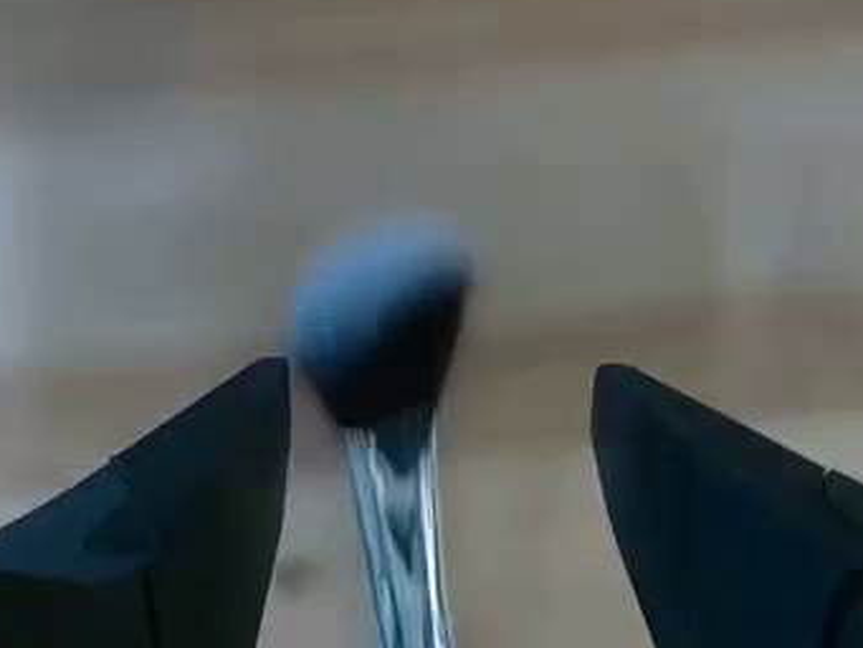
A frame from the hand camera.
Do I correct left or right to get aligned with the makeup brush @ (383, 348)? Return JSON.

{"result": "left"}

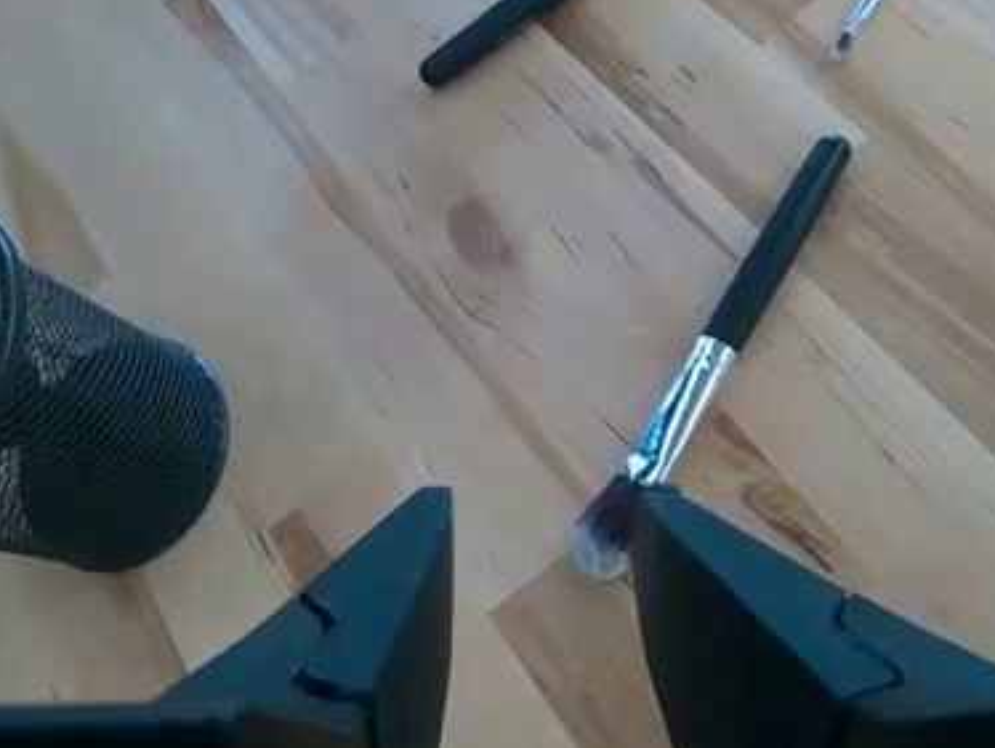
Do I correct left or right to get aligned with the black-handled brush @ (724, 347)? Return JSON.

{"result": "right"}

